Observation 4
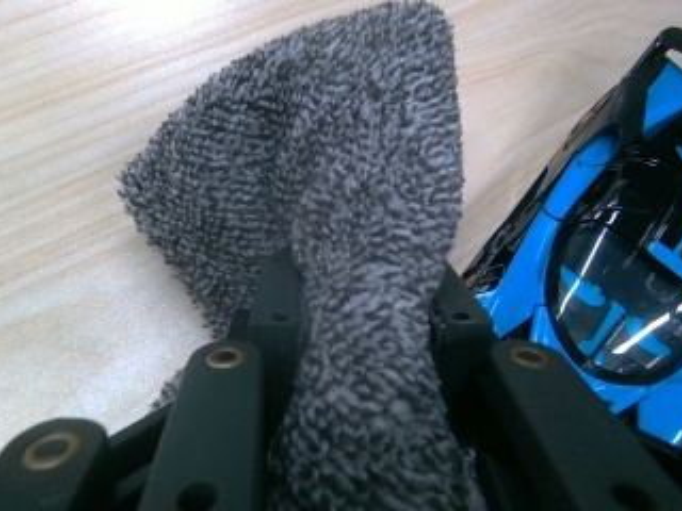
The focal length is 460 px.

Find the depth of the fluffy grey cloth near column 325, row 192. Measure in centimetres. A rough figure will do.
9
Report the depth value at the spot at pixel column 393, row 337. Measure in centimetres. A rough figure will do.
7
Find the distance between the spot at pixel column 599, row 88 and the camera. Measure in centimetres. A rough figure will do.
19
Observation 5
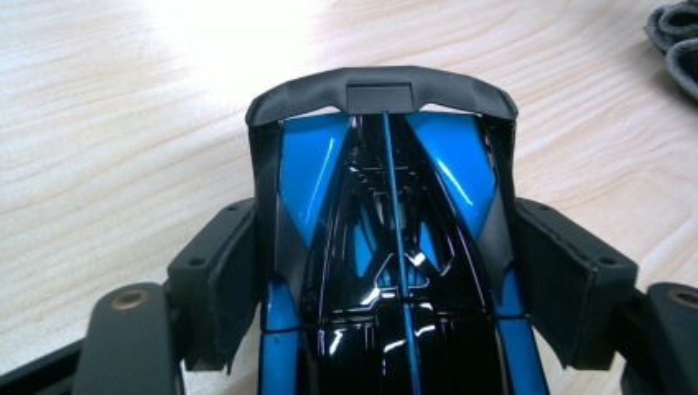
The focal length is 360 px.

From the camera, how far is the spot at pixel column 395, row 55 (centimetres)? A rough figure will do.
19
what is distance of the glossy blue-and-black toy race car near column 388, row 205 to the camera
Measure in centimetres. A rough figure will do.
8
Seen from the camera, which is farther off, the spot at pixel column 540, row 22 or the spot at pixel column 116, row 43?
spot at pixel column 540, row 22
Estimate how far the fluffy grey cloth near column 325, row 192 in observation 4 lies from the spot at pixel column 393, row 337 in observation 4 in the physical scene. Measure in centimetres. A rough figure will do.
3
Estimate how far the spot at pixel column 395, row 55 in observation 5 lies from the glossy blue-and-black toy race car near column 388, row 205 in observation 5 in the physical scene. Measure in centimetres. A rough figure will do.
13
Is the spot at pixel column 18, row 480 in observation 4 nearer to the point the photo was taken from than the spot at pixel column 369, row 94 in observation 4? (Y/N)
Y
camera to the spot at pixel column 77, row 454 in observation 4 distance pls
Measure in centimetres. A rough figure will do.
5
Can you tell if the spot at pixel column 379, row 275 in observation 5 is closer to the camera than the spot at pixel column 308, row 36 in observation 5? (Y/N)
Y
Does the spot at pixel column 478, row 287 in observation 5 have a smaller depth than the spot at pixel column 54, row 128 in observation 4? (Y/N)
Y
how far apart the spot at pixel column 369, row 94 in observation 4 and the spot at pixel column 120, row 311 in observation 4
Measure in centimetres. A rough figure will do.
9
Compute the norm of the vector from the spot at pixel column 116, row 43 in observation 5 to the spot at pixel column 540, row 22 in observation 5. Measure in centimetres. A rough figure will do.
24
